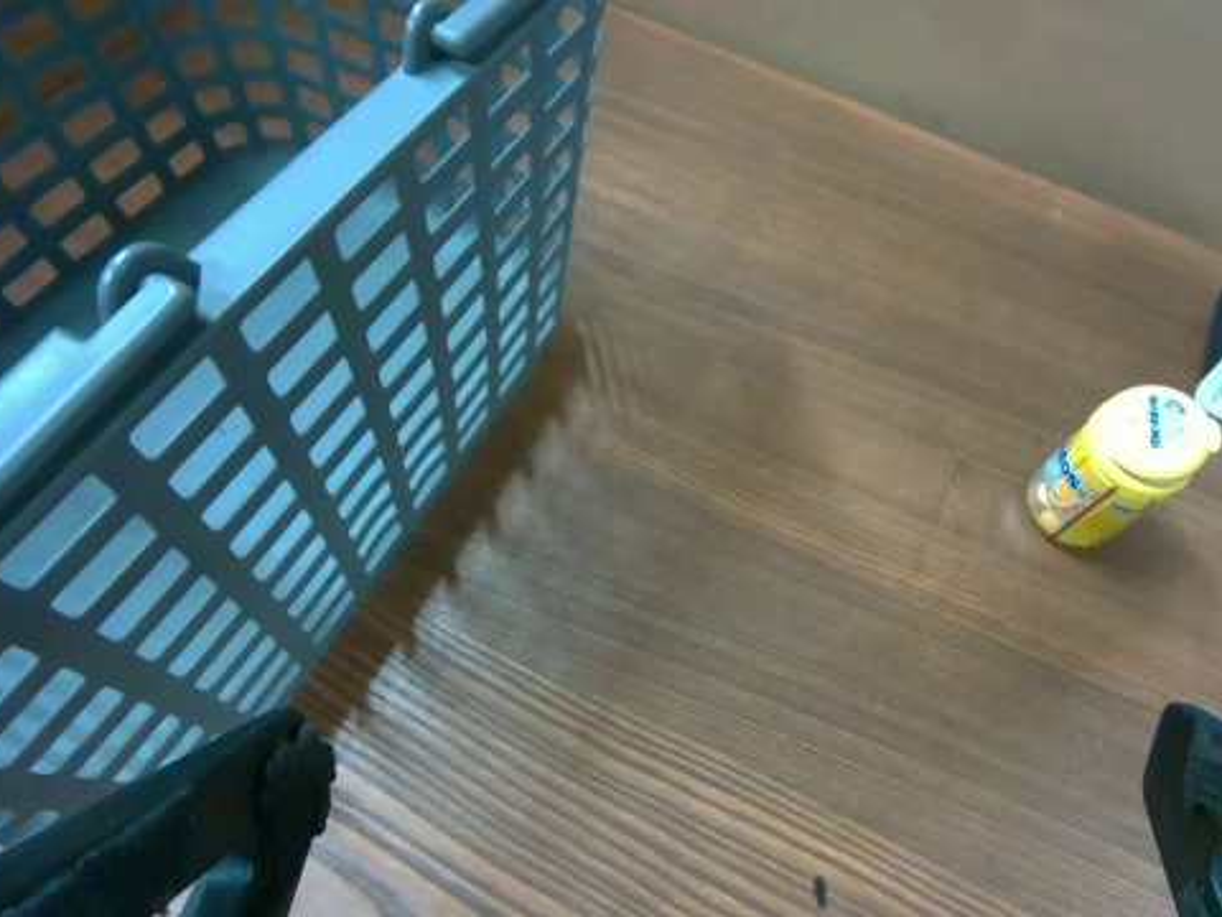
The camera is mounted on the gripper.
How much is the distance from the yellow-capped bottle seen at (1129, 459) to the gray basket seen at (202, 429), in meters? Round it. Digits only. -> 0.38
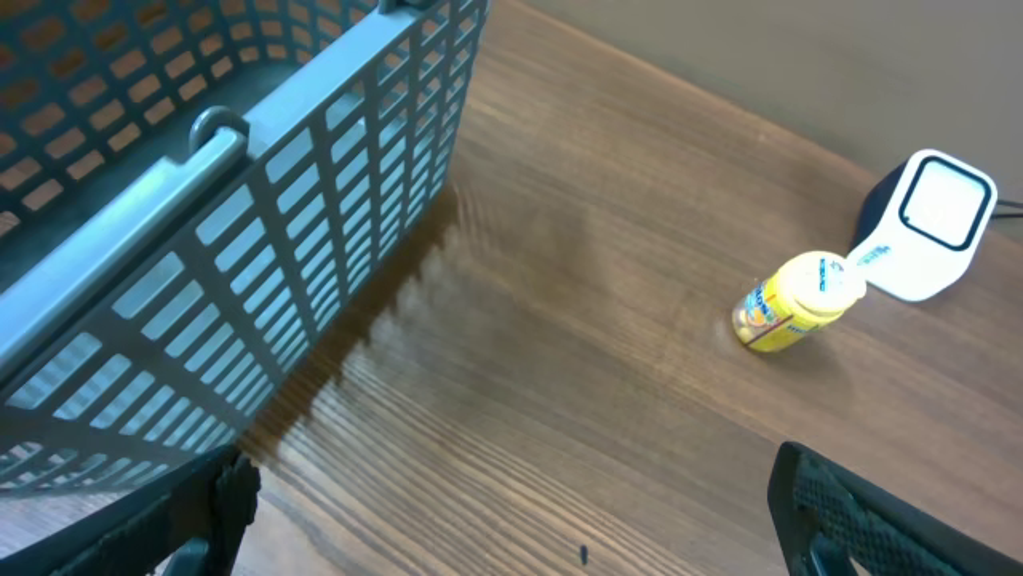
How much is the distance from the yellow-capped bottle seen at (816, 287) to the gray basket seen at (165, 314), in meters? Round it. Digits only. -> 0.42
